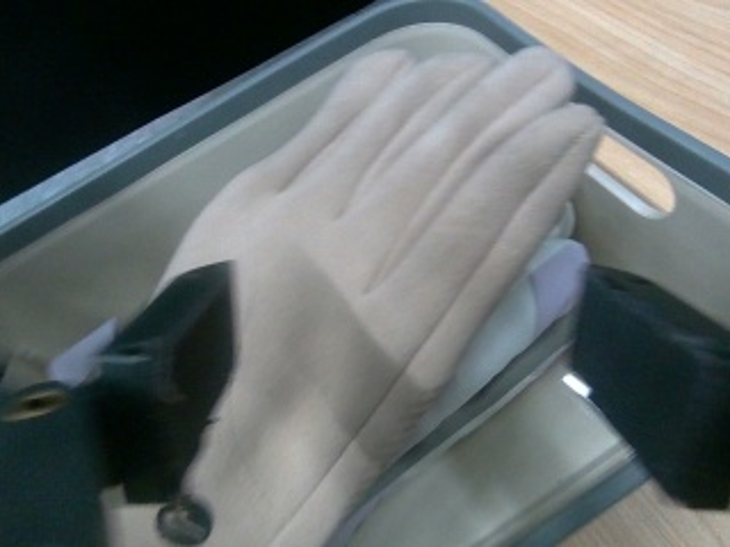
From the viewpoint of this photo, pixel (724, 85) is 26.1 cm away.
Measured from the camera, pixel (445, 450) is 19.7 cm away.
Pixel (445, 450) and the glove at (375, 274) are 11.4 cm apart.
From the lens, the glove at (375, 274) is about 11.2 cm away.
